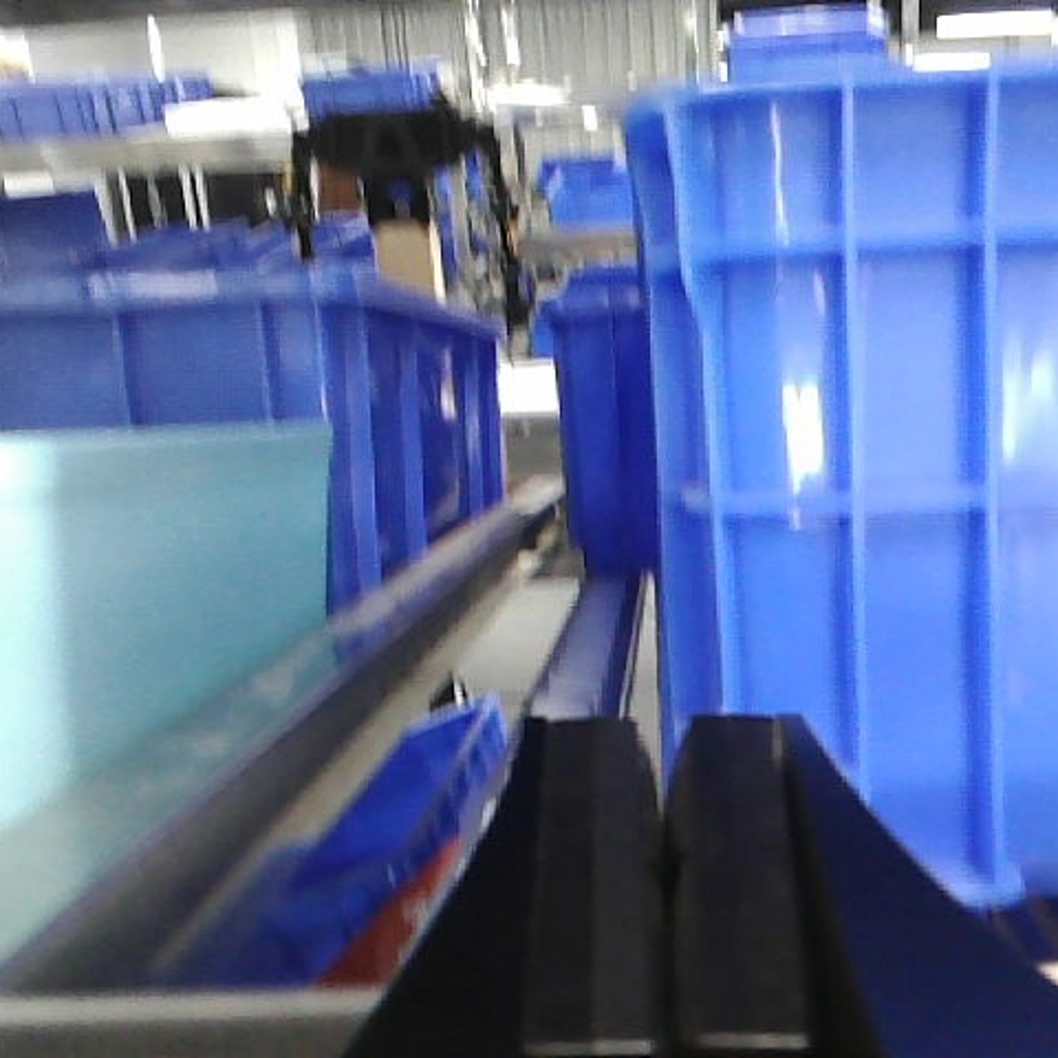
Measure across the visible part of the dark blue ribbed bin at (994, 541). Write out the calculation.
Physical size ≈ 17.5 cm
Edges: (994, 71), (994, 900)
Size in pixels = 900 - 71 = 829 px
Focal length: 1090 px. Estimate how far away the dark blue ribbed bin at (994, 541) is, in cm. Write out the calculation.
Distance from the camera = focal length * physical size / size in pixels = 1090 * 17.5 / 829 = 23.0 cm
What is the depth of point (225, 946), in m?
0.31
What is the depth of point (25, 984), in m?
0.22
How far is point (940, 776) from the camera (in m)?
0.25
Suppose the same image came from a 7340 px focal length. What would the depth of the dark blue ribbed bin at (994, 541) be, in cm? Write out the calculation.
Distance from the camera = focal length * physical size / size in pixels = 7340 * 17.5 / 829 = 154.9 cm
